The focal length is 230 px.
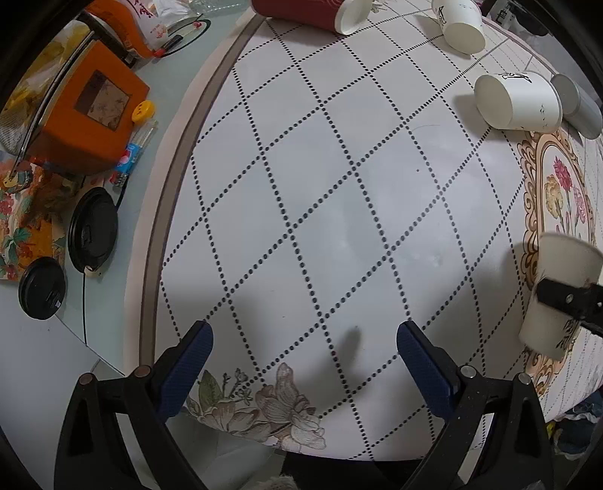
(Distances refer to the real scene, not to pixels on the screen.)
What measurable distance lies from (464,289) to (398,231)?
0.195 feet

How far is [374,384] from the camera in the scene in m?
0.121

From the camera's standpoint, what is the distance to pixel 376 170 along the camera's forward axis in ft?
0.422

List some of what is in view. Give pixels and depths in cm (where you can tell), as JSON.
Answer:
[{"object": "grey cylinder", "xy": [576, 103]}, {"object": "round table", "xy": [158, 234], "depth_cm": 14.3}, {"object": "orange box", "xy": [87, 109]}, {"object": "red cup", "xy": [309, 13]}]

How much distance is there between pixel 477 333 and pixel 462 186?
100 millimetres

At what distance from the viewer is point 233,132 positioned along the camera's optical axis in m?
0.142

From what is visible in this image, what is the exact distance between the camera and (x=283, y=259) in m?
0.132

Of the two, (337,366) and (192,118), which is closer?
(337,366)

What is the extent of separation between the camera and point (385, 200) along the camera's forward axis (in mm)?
127

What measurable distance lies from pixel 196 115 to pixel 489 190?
0.745ft

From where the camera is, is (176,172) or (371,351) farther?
(176,172)

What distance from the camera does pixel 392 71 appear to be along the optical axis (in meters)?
0.131

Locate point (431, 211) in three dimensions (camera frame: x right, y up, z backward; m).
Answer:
(0.079, 0.024, -0.123)

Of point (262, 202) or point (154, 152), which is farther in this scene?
point (154, 152)

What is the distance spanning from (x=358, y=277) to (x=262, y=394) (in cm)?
9.8

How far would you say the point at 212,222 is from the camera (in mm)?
139

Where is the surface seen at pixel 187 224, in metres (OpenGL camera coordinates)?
(-0.077, 0.018, -0.141)

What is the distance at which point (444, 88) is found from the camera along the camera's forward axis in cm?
12.6
